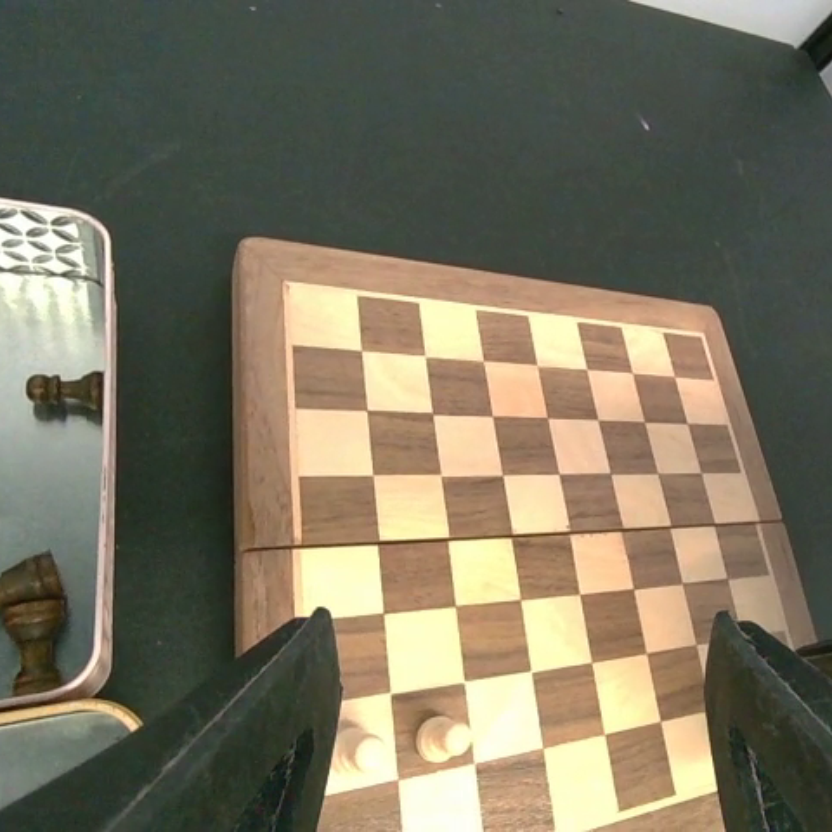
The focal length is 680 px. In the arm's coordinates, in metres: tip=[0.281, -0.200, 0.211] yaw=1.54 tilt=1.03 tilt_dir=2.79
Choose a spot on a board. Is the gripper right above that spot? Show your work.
Board: at (496, 468)
Going straight down, the gripper lands at: (278, 734)
Offset right in the picture ≈ 0.074 m
Offset up in the picture ≈ 0.114 m
Picture right, in the arm's axes = (cos(yaw), sin(yaw)) = (cos(1.54), sin(1.54)) = (0.031, 1.000)
Picture up, in the arm's axes = (-sin(yaw), cos(yaw)) = (-1.000, 0.031)
Move = offset right · picture right + offset up · picture up = 0.074 · (0.031, 1.000) + 0.114 · (-1.000, 0.031) = (-0.112, 0.078) m
Goal = tip + move = (0.281, -0.200) + (-0.112, 0.078) = (0.169, -0.122) m
Distance to move = √((-0.112)² + 0.078²) = 0.136 m
Lined up (within 0.02 m)? 0.136 ≥ 0.02, so no
